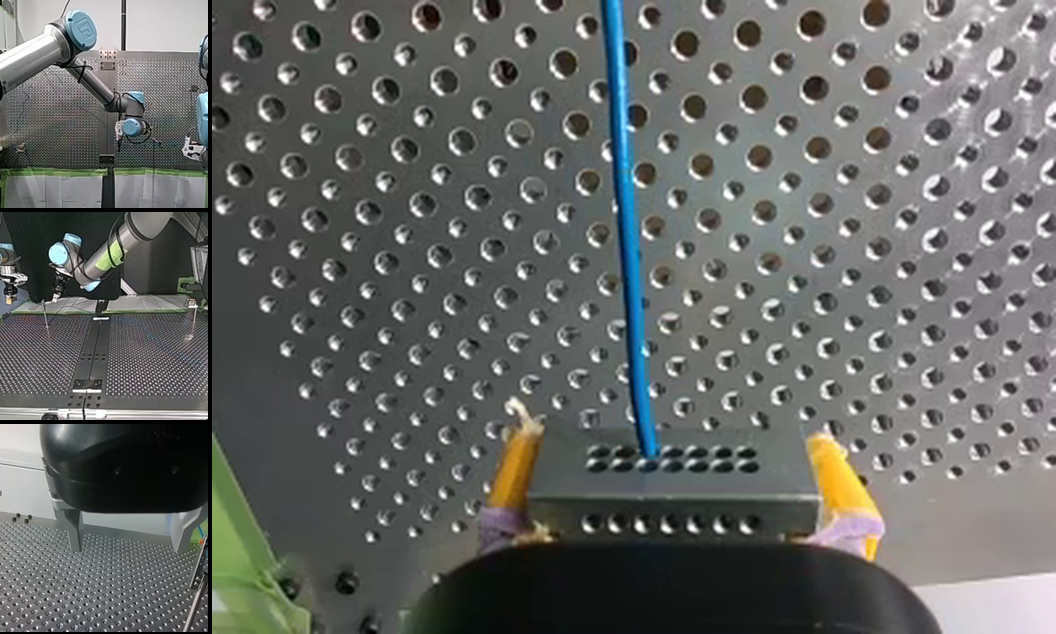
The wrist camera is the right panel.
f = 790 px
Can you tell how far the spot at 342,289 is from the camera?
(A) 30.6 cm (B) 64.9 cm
A
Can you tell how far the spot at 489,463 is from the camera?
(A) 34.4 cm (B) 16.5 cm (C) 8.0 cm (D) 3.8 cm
A
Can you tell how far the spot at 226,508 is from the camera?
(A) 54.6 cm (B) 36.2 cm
B
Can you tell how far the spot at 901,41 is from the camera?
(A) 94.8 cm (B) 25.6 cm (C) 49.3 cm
B
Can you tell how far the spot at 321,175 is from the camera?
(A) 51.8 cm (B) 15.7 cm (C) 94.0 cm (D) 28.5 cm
D
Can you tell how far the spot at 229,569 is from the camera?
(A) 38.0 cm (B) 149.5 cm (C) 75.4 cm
A
